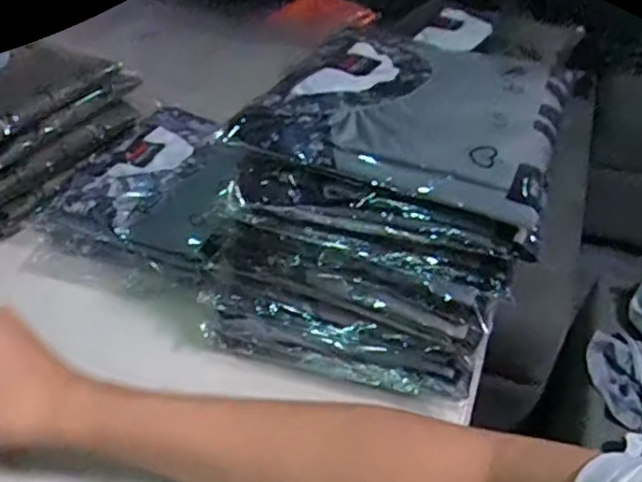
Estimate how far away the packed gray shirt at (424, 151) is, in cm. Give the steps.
Opposite edges: (232, 117), (544, 203)
Real size ≈ 23.6 cm
Size in the image = √((544 − 232)² + (203 − 117)²) = 324 px
Focal length ≈ 640 px
Depth = focal length × real size / size in the image = 640 × 23.6 / 324 = 46.6 cm
